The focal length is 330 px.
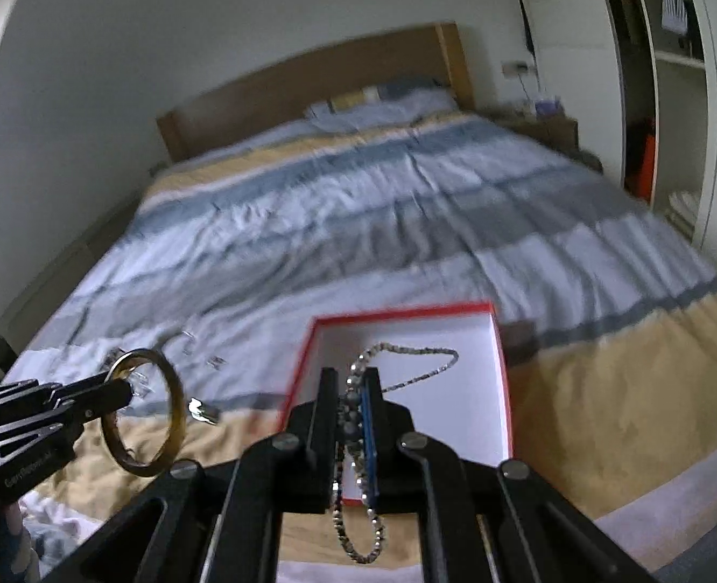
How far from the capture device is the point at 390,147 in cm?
107.7

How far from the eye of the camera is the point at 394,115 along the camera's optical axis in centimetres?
138.5

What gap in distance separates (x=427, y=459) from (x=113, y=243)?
90.96 inches

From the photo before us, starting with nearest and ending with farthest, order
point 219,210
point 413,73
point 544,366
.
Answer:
point 544,366 → point 219,210 → point 413,73

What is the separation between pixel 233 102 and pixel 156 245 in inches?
44.99

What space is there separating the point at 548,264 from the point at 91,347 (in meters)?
0.867

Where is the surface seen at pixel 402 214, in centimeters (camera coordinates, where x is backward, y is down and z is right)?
(-62.3, -14.9, 8.5)

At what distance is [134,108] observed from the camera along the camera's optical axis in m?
1.557

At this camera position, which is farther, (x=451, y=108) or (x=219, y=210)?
(x=451, y=108)

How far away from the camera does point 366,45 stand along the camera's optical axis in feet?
4.639

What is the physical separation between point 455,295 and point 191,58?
2.063 m

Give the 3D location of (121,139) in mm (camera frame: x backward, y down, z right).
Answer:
(-1667, -1053, -1625)

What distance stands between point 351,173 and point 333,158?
10.89 inches

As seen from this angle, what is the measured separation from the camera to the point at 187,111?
159.8 centimetres

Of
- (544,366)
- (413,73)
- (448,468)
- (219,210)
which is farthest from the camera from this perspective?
(413,73)

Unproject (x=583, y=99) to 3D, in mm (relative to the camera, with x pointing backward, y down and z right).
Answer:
(-1157, -954, 1133)

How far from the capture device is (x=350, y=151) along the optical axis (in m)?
1.176

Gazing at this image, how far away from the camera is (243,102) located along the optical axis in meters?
1.587

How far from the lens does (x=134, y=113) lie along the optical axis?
1576 mm

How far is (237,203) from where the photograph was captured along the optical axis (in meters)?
1.024

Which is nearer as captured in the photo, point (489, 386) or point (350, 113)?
point (489, 386)

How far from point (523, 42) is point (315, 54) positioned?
1.236 meters
